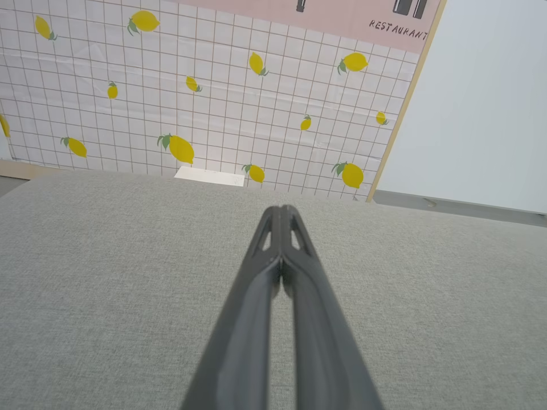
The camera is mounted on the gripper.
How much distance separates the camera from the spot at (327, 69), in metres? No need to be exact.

roughly 0.81 metres

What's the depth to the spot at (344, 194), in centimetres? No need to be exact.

roughly 102 centimetres

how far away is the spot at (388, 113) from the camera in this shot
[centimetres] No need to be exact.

roughly 88 centimetres

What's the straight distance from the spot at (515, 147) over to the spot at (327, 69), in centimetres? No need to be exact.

roughly 94 centimetres

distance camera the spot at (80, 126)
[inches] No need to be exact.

roughly 34 inches

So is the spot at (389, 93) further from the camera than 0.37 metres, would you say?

yes

